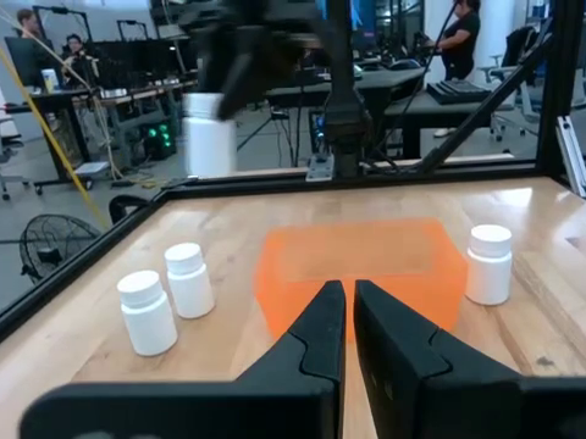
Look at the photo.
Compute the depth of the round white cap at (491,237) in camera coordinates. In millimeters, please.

That's 368 millimeters.

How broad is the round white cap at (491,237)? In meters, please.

About 0.035 meters across.

